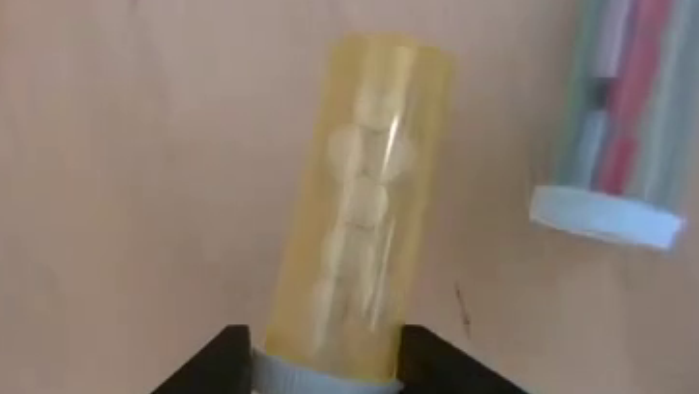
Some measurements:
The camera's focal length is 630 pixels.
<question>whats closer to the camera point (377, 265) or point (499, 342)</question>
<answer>Point (377, 265).</answer>
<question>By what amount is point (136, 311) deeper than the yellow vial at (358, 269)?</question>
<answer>About 6.4 centimetres.</answer>
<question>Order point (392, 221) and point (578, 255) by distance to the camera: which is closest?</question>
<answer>Point (392, 221).</answer>
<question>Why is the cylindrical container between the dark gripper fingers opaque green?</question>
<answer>It is not; it is translucent yellow.</answer>
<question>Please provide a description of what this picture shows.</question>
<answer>A translucent yellow cylindrical container with round, pale objects inside and a whitish cap is positioned between two dark gripper fingers above a light brown surface, with a second white-capped container holding pink and other coloured items at the upper right.</answer>
